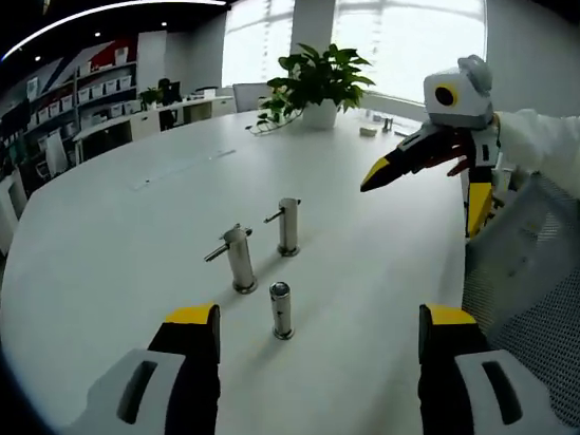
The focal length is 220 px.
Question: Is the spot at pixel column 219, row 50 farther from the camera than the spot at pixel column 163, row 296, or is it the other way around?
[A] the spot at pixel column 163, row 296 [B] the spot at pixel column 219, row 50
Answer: B

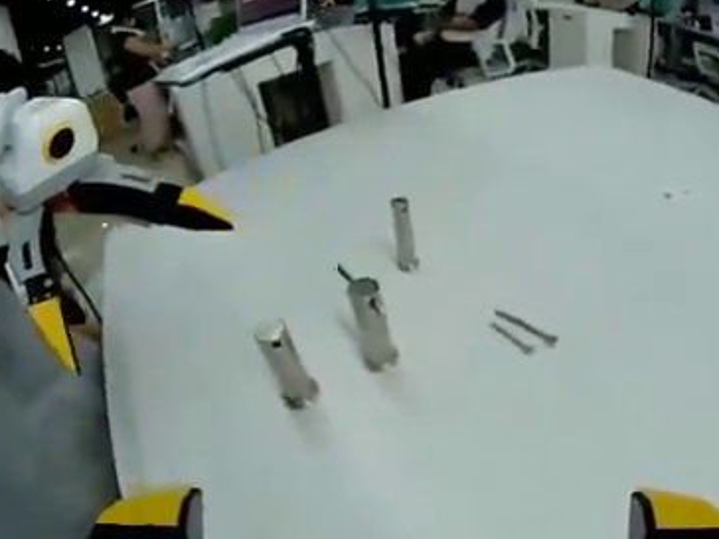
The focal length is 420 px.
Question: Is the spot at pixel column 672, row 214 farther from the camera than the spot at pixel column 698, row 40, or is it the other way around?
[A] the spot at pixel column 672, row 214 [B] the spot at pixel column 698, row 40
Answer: B

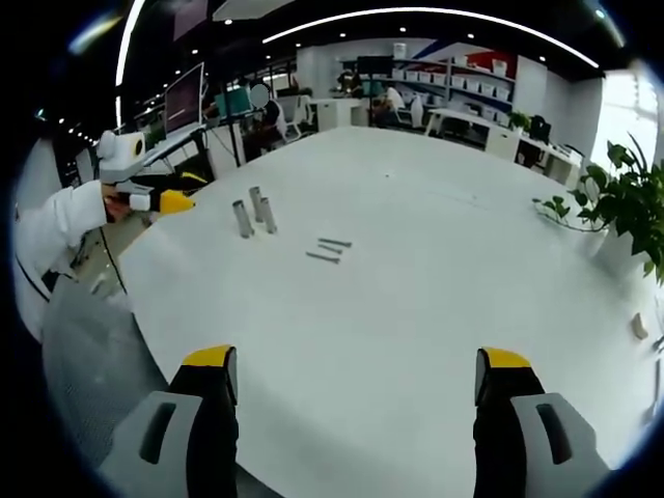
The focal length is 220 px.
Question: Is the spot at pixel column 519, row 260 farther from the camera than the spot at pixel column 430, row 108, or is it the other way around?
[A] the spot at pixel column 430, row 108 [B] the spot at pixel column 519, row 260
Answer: A

